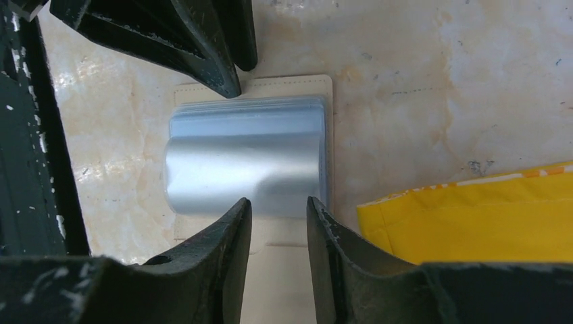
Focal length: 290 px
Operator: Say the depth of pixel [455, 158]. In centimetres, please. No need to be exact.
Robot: The camera is 16 cm from pixel [455, 158].
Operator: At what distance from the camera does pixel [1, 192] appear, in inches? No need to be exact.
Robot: 9 in from the camera.
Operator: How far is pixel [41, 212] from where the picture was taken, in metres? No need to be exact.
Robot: About 0.22 m from the camera.
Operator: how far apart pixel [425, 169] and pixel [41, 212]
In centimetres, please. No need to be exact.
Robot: The distance is about 27 cm.
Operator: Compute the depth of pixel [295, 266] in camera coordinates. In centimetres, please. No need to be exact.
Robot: 18 cm or so.
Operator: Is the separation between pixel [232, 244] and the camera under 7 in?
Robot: Yep
